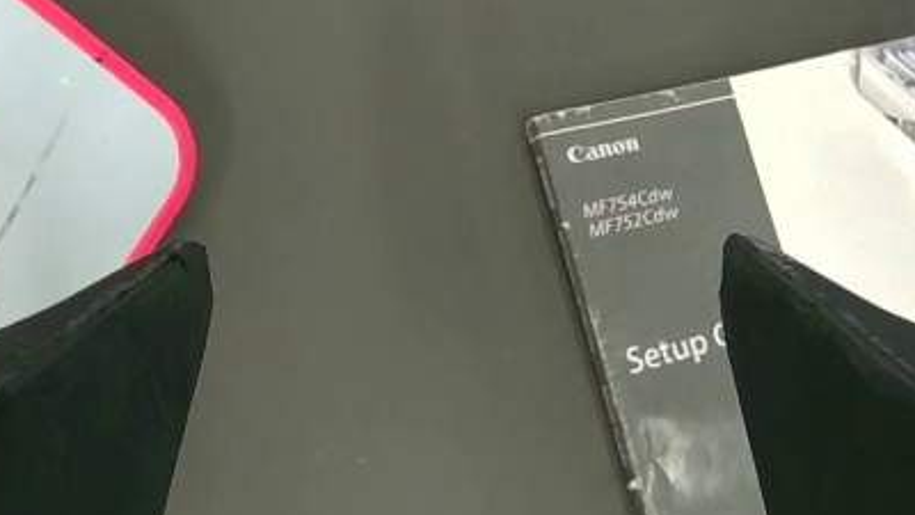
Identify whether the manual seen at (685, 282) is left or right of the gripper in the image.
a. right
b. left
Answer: a
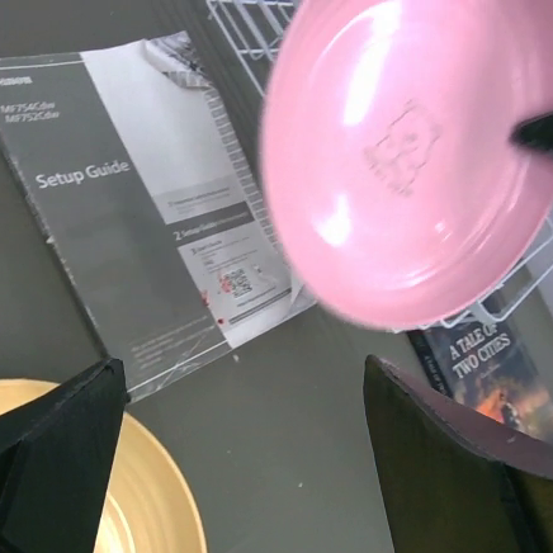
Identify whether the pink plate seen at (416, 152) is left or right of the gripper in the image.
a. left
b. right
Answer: b
